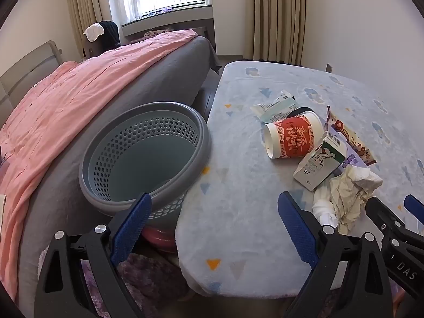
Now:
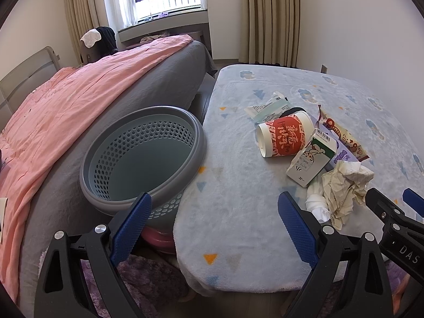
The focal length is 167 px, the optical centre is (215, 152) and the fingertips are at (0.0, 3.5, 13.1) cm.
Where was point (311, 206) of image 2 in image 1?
[318, 211]
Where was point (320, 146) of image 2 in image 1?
[330, 150]
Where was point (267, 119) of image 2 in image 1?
[275, 119]
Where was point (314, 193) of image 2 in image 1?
[321, 198]
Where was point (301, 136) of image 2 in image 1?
[310, 138]
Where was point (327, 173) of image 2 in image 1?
[335, 178]
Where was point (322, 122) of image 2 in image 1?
[330, 124]
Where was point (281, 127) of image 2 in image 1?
[289, 128]
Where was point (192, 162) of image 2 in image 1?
[195, 162]
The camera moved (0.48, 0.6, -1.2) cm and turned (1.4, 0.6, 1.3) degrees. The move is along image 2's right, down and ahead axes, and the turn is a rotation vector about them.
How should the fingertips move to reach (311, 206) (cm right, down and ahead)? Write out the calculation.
Same point in image 1: (318, 211)
Lens distortion: too large to triangulate
Estimated depth ≈ 17.6 cm
Right of the camera ≈ 12.2 cm
Down from the camera ≈ 6.8 cm
Offset = (right, down, depth) - fingertips = (12.2, 6.8, 17.6) - (0.0, 3.5, 13.1) = (12.2, 3.3, 4.5) cm
Would the fingertips close on that exact spot? no
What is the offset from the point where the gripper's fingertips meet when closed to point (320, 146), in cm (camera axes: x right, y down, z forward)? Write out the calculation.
Same point in image 1: (330, 150)
Lens distortion: too large to triangulate
Estimated depth ≈ 16.9 cm
Right of the camera ≈ 12.4 cm
Down from the camera ≈ -0.8 cm
Offset = (right, down, depth) - fingertips = (12.4, -0.8, 16.9) - (0.0, 3.5, 13.1) = (12.4, -4.3, 3.8) cm
Would the fingertips close on that exact spot? no
